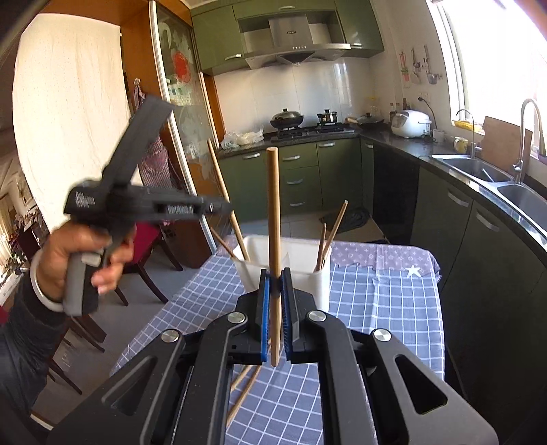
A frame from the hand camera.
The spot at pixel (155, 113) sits 13.0cm from the camera.
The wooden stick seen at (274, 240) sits 11.2cm from the camera.
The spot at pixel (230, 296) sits 45.0cm from the camera.
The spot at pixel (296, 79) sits 181.1cm from the camera.
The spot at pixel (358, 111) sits 192.8cm from the camera.
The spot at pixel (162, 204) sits 14.7cm from the camera.
